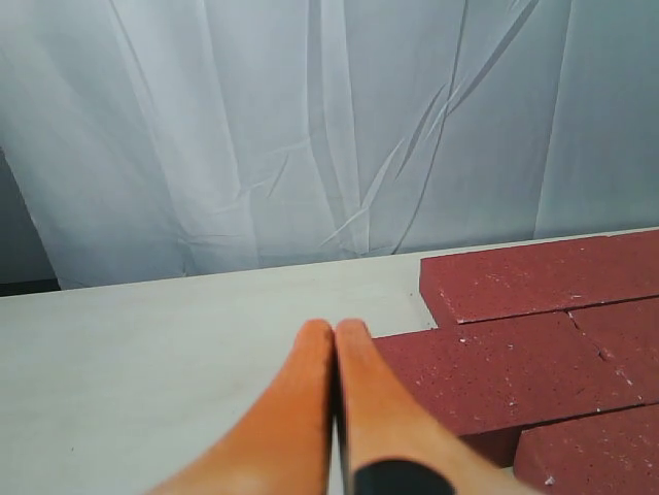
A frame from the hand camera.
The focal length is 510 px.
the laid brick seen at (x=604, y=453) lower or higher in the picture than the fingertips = Lower.
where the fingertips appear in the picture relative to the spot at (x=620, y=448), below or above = Above.
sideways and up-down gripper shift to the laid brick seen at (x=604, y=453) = Right: 7.9 inches / down: 8.5 inches.
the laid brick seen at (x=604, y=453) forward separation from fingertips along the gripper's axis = 7.5 inches.
